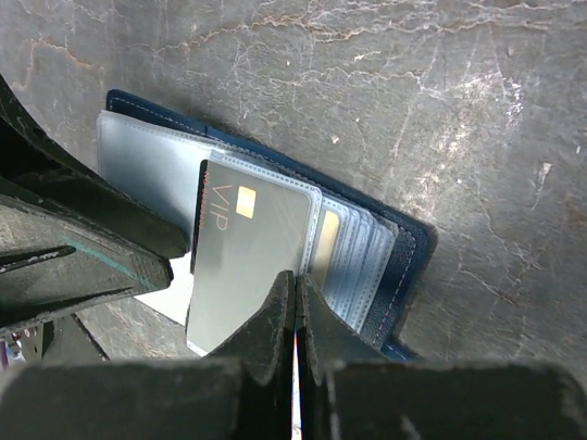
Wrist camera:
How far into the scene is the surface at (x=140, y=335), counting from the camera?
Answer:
About 26.2 cm.
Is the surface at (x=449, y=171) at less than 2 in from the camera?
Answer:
Nope.
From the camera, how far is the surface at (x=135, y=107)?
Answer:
About 19.7 cm.
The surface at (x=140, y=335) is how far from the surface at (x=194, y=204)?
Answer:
About 12.5 cm.
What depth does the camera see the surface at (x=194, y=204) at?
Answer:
About 18.0 cm.
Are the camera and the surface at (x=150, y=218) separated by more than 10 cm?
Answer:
Yep.
